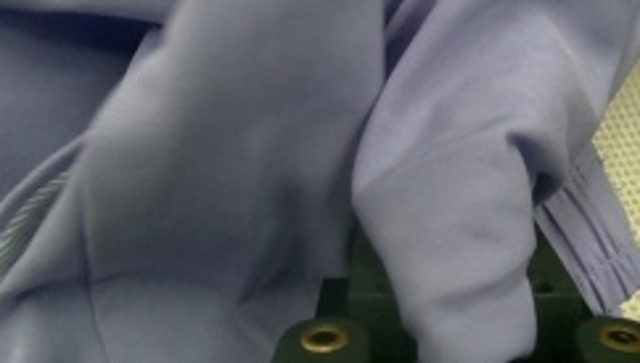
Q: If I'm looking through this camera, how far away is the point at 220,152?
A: The camera is 94mm from the point at 220,152.
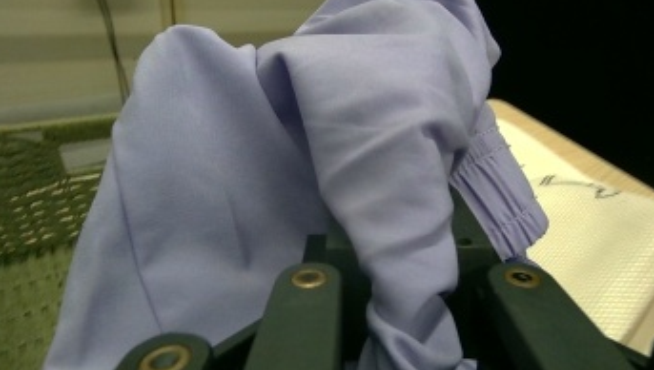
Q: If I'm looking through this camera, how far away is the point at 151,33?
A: The camera is 1299mm from the point at 151,33.
